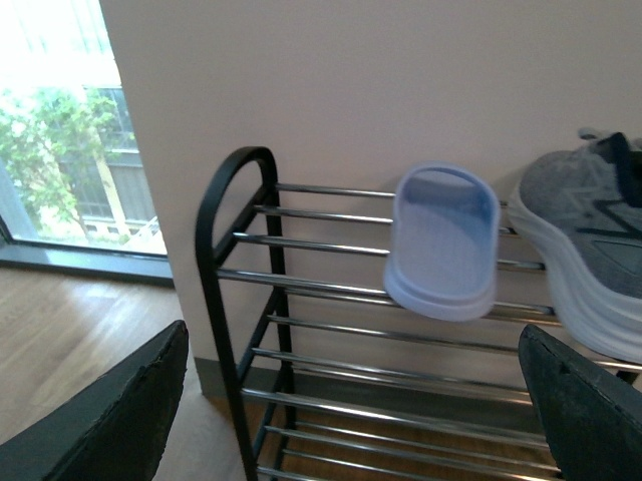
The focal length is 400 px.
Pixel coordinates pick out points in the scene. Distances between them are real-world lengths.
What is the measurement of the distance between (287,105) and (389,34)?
0.141m

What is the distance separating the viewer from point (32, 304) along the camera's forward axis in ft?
3.627

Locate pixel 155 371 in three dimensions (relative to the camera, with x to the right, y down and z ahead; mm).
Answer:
(-34, 26, 81)

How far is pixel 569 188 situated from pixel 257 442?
0.502m

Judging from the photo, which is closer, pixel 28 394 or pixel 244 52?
pixel 244 52

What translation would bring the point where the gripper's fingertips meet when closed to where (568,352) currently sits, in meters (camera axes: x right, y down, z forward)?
(0.046, 0.001, -0.015)

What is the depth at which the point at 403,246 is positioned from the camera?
348 millimetres

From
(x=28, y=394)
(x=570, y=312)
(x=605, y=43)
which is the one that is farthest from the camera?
(x=28, y=394)

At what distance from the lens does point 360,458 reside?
0.718m

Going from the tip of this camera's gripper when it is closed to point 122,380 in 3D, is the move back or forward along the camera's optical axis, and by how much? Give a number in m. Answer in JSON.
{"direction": "back", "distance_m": 0.026}

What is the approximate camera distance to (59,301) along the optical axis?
1.122 m

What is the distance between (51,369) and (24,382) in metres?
0.054

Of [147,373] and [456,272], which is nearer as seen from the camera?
[147,373]

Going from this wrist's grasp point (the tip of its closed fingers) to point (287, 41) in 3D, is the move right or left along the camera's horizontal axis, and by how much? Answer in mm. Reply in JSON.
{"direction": "left", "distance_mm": 46}

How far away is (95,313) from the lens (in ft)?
3.561

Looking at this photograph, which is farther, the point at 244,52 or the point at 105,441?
the point at 244,52

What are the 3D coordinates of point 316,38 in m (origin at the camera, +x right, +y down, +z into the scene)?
(-0.005, -0.229, 0.440)

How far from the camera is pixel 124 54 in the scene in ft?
1.560

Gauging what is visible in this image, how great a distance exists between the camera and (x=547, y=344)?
9.0cm

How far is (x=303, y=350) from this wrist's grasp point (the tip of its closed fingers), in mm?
651

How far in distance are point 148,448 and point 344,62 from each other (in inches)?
17.70

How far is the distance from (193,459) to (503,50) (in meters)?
0.804

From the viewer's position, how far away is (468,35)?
0.414 meters

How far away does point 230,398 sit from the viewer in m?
0.445

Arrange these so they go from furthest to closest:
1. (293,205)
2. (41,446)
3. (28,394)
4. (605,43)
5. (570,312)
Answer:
(28,394) > (293,205) > (605,43) > (570,312) > (41,446)

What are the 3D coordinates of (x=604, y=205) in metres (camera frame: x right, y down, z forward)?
(0.213, -0.030, 0.298)

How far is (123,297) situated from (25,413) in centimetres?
38.2
